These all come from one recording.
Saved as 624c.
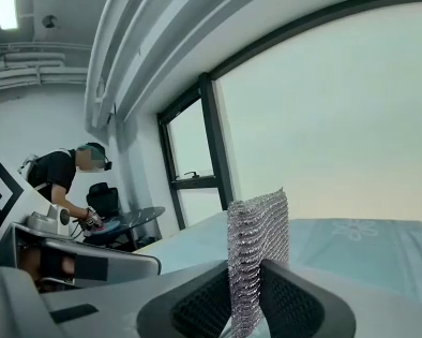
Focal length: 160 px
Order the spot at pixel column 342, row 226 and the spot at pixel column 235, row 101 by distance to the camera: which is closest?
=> The spot at pixel column 342, row 226.
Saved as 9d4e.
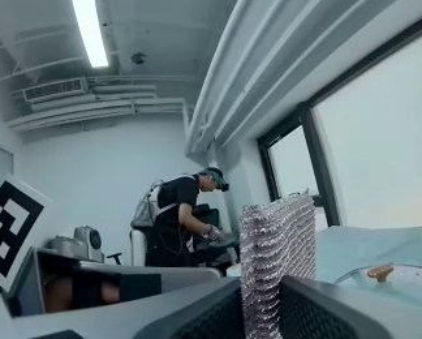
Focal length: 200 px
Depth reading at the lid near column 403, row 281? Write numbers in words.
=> Thirty-one centimetres.
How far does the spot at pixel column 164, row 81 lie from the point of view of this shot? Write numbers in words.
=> Three hundred eighteen centimetres.
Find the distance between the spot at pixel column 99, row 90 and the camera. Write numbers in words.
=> Two hundred eighty-four centimetres.
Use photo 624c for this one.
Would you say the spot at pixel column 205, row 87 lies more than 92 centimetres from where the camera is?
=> Yes.
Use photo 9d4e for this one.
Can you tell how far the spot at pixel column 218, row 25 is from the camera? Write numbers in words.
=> Two hundred thirty centimetres.
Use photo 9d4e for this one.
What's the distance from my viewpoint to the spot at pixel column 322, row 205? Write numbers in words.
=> One hundred fifty-seven centimetres.
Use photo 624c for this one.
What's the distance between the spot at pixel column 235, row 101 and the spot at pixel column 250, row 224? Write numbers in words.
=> One hundred twenty-four centimetres.
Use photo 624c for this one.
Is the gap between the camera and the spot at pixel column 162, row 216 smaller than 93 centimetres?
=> No.
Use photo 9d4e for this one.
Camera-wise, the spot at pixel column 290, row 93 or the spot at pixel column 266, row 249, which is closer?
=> The spot at pixel column 266, row 249.
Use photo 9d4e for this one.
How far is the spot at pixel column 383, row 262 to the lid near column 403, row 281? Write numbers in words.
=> Fourteen centimetres.
